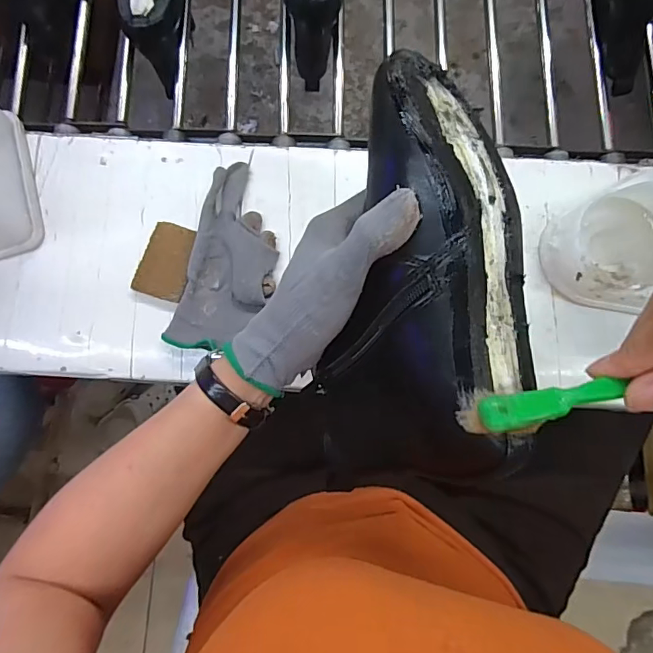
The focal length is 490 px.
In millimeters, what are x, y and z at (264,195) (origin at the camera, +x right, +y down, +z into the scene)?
(-60, -129, 460)

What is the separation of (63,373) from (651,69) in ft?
2.252

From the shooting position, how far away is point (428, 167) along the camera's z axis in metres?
0.242

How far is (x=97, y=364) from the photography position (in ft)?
1.433

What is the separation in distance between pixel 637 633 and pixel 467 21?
131.9cm

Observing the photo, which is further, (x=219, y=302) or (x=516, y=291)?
(x=219, y=302)

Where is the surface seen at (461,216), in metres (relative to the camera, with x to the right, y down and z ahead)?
(0.067, -0.056, 0.242)

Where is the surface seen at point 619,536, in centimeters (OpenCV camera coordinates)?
(68.8, 48.7, 121.3)

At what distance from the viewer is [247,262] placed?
43.9 centimetres

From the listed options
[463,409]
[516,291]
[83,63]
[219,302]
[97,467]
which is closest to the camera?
[463,409]

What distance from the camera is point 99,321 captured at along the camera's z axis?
0.440 m

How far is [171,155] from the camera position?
46.3 centimetres

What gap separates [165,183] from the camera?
0.456 metres

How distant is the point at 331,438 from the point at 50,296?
0.305 meters

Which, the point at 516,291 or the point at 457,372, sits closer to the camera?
the point at 457,372

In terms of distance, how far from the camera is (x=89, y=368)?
43.7 centimetres

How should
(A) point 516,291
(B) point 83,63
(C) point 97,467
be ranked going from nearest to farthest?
(A) point 516,291, (C) point 97,467, (B) point 83,63

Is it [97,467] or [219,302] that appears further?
[219,302]

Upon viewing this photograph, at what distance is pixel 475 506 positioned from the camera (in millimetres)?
532

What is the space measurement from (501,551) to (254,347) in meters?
0.385

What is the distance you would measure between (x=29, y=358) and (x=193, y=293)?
15.8cm

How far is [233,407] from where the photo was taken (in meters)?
0.284

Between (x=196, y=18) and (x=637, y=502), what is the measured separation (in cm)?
108.4
